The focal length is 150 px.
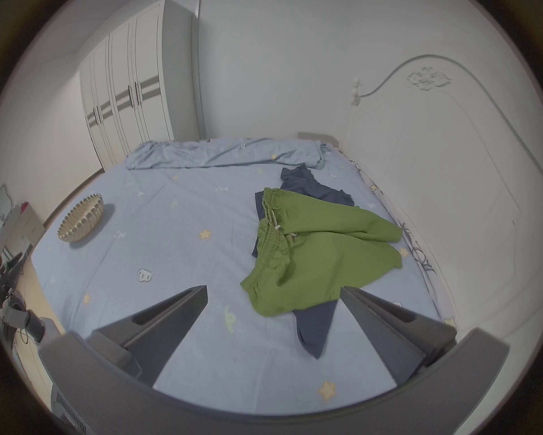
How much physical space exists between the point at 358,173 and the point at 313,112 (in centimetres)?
103.3

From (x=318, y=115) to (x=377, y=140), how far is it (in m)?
0.995

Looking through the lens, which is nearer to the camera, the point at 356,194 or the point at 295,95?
the point at 356,194

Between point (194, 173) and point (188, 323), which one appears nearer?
point (188, 323)

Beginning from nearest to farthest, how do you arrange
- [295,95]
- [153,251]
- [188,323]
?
[188,323], [153,251], [295,95]

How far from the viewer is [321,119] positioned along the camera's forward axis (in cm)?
135.8

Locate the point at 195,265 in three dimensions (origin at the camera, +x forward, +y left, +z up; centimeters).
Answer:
(32.1, 18.2, -11.4)

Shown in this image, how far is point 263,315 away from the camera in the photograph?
24.9 cm

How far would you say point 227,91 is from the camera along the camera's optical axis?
4.030 ft

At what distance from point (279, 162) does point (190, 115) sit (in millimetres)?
1343

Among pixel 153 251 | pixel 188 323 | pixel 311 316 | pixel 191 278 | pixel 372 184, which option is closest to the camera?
pixel 188 323

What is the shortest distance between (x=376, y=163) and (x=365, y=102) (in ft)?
1.410

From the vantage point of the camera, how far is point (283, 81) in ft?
3.743

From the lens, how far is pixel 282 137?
153.3cm

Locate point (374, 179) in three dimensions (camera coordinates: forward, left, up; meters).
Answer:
(0.655, -0.536, 0.197)

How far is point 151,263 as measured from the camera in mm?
308

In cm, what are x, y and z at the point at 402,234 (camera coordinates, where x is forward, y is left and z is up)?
(40.9, -46.3, -6.0)

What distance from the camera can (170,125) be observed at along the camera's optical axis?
1047 millimetres

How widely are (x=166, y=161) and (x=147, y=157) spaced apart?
0.851ft

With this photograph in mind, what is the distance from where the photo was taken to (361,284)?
29.1 centimetres

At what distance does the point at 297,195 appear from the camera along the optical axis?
0.487 metres

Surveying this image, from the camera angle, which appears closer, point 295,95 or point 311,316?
point 311,316

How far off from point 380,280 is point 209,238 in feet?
1.526
